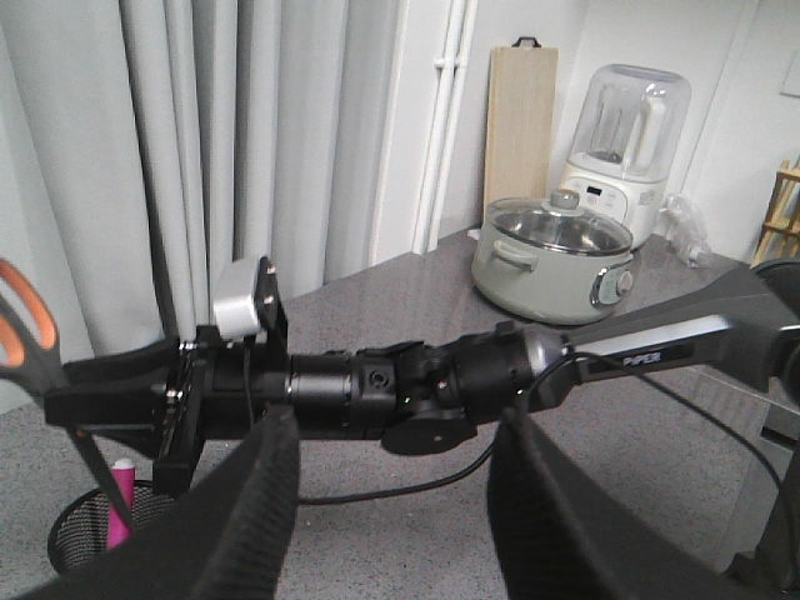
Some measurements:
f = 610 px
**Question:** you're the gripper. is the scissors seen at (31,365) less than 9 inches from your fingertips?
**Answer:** No

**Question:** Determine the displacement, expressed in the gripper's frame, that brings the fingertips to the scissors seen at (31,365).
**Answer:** Left 7.7 inches, down 3.6 inches and forward 8.0 inches

